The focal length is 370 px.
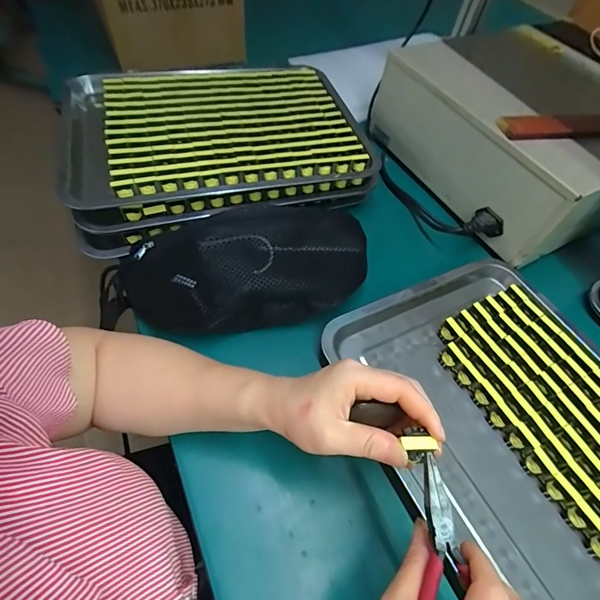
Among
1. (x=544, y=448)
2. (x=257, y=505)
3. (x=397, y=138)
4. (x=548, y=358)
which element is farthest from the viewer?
(x=397, y=138)

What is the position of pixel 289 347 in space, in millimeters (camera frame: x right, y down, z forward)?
(-12, 55, 426)

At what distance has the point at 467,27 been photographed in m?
0.587

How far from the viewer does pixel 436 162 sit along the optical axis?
0.562m

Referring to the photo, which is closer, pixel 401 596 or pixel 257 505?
pixel 401 596

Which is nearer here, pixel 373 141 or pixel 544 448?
pixel 544 448

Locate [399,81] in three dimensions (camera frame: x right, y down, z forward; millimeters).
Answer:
(150, -329, 558)

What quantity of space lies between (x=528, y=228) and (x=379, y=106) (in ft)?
1.016

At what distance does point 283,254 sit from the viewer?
0.418m

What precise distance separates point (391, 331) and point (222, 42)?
2.336 ft

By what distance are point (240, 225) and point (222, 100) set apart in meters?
0.244

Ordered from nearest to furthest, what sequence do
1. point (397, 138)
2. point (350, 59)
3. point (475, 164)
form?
point (475, 164)
point (397, 138)
point (350, 59)

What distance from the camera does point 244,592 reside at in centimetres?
28.8

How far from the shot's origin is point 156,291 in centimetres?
40.2

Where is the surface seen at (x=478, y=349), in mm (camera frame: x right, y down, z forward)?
(197, 55, 407)

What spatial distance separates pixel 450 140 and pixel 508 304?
0.261m

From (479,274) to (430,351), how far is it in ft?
0.460

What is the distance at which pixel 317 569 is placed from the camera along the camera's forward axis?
30.2 centimetres

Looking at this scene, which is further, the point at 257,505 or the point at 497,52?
the point at 497,52

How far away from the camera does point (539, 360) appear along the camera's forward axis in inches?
15.90

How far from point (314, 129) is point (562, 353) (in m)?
0.417

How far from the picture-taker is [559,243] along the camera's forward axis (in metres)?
0.498

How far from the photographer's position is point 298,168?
1.527 feet
